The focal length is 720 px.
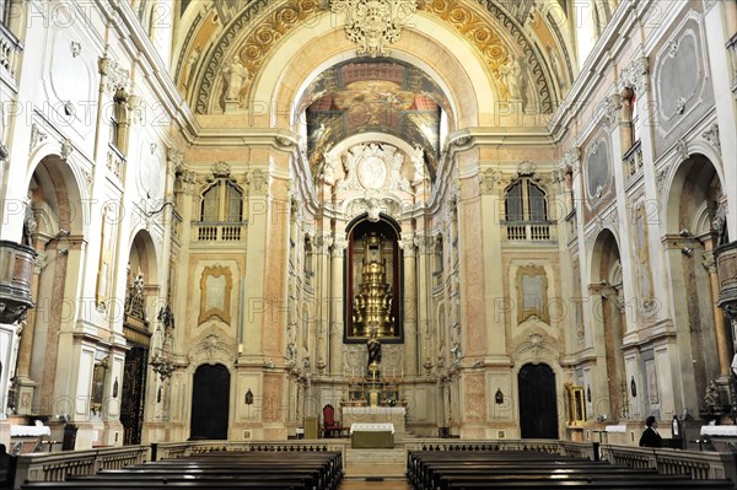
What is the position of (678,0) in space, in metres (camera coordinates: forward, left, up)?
(13.05, -5.65, 4.45)

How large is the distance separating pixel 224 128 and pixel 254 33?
3216 mm

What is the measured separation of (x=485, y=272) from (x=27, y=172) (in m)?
13.0

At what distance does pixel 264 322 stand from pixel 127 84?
7.66 meters

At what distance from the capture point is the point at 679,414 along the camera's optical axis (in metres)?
12.8

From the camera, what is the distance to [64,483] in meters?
6.16

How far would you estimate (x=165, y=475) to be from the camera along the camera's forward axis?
7395mm

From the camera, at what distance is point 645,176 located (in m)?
14.5

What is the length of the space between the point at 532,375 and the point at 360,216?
13652 mm

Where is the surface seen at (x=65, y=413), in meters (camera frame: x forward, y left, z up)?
(12.84, 5.43, -3.02)

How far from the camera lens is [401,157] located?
32.5m

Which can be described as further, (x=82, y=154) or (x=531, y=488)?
(x=82, y=154)

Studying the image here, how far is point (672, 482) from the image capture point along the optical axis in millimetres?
6359

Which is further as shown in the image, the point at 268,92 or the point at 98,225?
the point at 268,92

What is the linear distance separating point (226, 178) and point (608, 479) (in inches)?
659

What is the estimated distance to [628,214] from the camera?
15680 mm

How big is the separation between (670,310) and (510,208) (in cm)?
873

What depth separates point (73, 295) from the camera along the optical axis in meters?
13.3

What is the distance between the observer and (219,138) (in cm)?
2152

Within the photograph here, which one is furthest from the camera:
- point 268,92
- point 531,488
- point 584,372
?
point 268,92

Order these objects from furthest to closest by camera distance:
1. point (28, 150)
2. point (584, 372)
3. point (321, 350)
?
point (321, 350), point (584, 372), point (28, 150)

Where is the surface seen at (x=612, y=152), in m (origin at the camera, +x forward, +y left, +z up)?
(16.70, -5.68, 2.15)

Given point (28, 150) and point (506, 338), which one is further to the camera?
point (506, 338)
